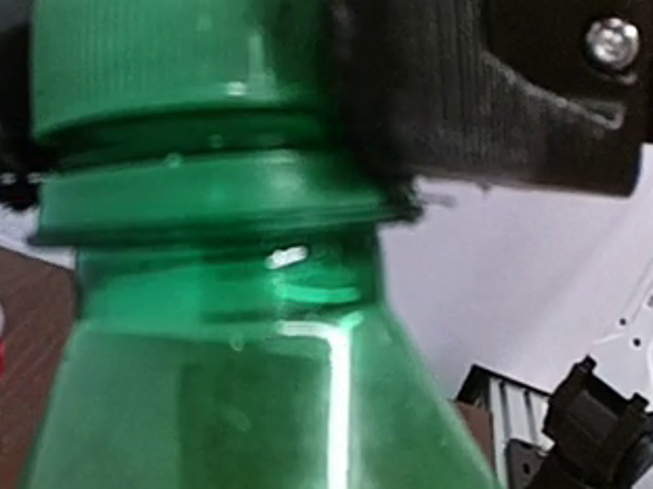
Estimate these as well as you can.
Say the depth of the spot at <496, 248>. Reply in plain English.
Seen from the camera, the spot at <496, 248> lies at a depth of 69.1 cm.
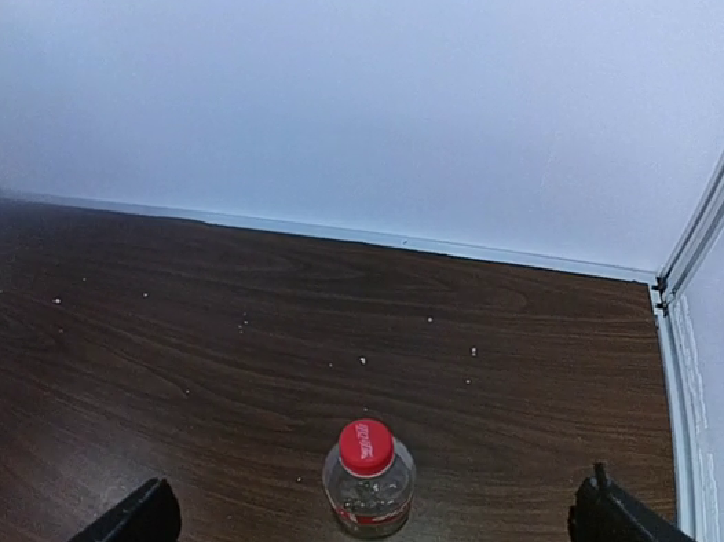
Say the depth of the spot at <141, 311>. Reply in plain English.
Seen from the camera, the spot at <141, 311> lies at a depth of 51.4 cm.
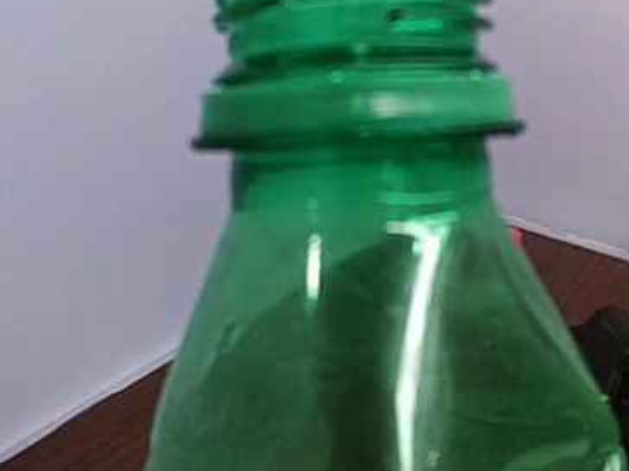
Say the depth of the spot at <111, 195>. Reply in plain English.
Seen from the camera, the spot at <111, 195> lies at a depth of 60.2 cm.
